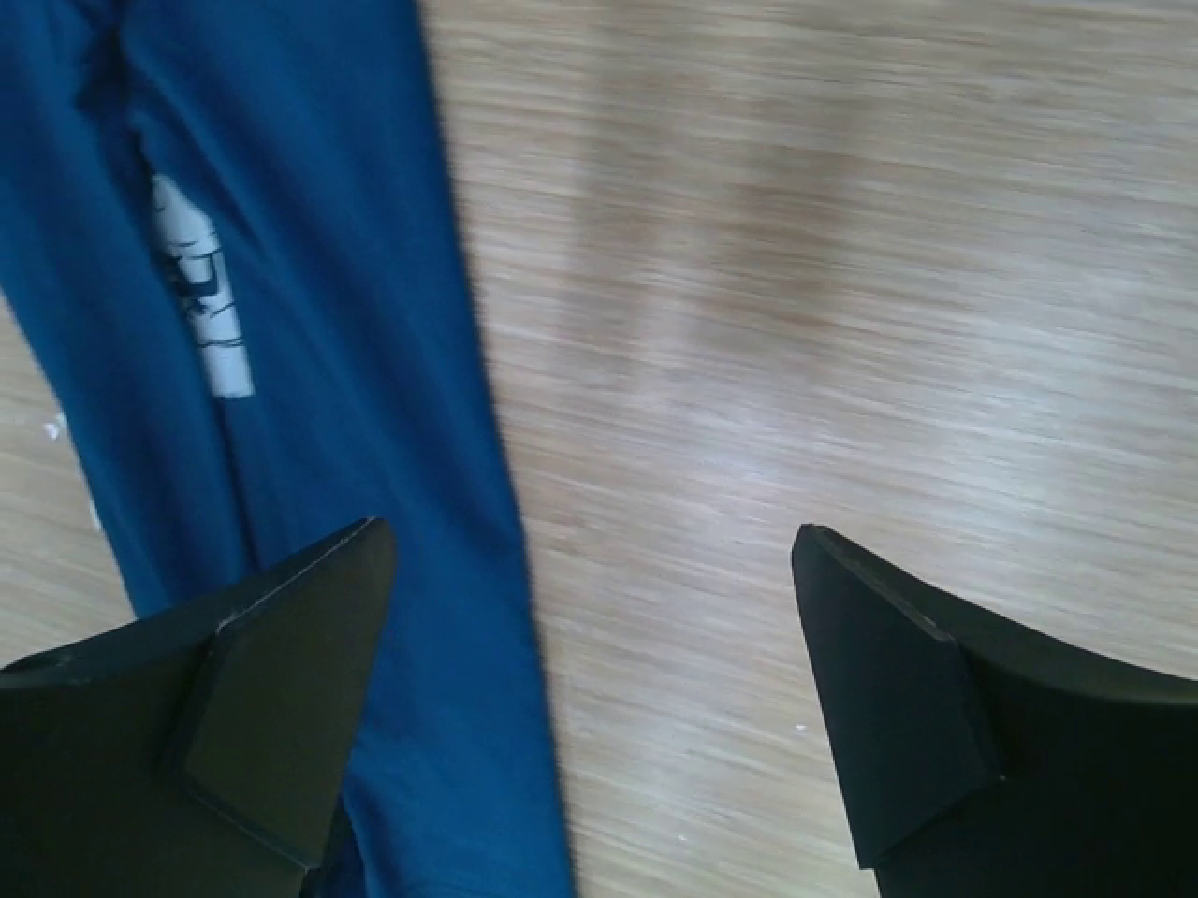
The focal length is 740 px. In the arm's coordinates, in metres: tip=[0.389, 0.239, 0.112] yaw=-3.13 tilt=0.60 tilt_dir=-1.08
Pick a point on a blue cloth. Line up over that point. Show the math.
Blue cloth: pixel (234, 272)
Spot straight below the gripper: (682, 407)
Gap right in the picture ≈ -0.162 m
Gap up in the picture ≈ 0.036 m
Picture right, in the arm's axes = (cos(yaw), sin(yaw)) = (cos(-3.13), sin(-3.13)) = (-1.000, -0.012)
Picture up, in the arm's axes = (-sin(yaw), cos(yaw)) = (0.012, -1.000)
Move = gap right × picture right + gap up × picture up = -0.162 × (-1.000, -0.012) + 0.036 × (0.012, -1.000) = (0.162, -0.034) m
New position = tip + move = (0.389, 0.239) + (0.162, -0.034) = (0.551, 0.205) m
Length of the move = √(0.162² + (-0.034)²) = 0.166 m
Lined up already (within 0.02 m)? 0.166 ≥ 0.02, so no
